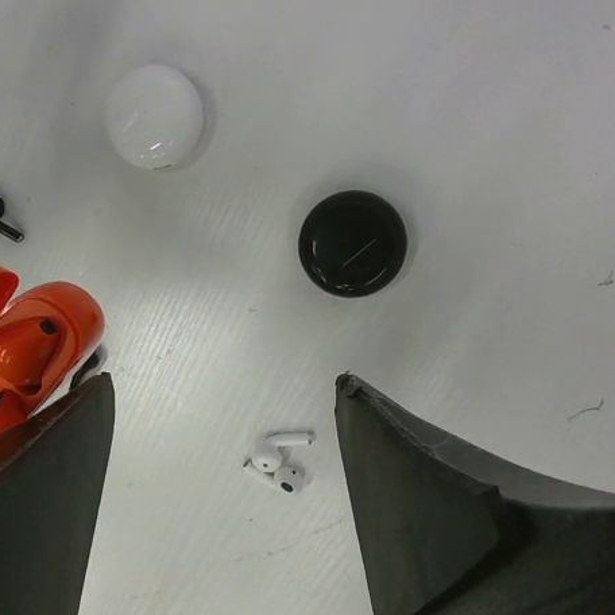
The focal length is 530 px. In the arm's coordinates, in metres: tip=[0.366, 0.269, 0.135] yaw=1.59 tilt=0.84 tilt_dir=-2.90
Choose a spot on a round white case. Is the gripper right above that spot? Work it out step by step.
Round white case: at (154, 118)
Going straight down, the gripper lands at: (283, 339)
Error right in the image: about -0.060 m
Error up in the image: about 0.108 m
Image right, in the arm's axes = (cos(yaw), sin(yaw)) = (cos(1.59), sin(1.59)) = (-0.019, 1.000)
Image up, in the arm's axes = (-sin(yaw), cos(yaw)) = (-1.000, -0.019)
Move = error right * image right + error up * image up = -0.060 * (-0.019, 1.000) + 0.108 * (-1.000, -0.019) = (-0.107, -0.062) m
Target = tip + move = (0.366, 0.269) + (-0.107, -0.062) = (0.259, 0.207) m
Length of the move = sqrt((-0.107)^2 + (-0.062)^2) = 0.124 m
Lined up (within 0.02 m)? 0.124 >= 0.02, so no
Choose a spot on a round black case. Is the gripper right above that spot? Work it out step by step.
Round black case: at (352, 242)
Going straight down, the gripper lands at: (283, 339)
Error right in the image: about 0.034 m
Error up in the image: about 0.047 m
Image right, in the arm's axes = (cos(yaw), sin(yaw)) = (cos(1.59), sin(1.59)) = (-0.019, 1.000)
Image up, in the arm's axes = (-sin(yaw), cos(yaw)) = (-1.000, -0.019)
Move = error right * image right + error up * image up = 0.034 * (-0.019, 1.000) + 0.047 * (-1.000, -0.019) = (-0.048, 0.033) m
Target = tip + move = (0.366, 0.269) + (-0.048, 0.033) = (0.318, 0.302) m
Length of the move = sqrt((-0.048)^2 + 0.033^2) = 0.058 m
Lined up (within 0.02 m)? 0.058 >= 0.02, so no
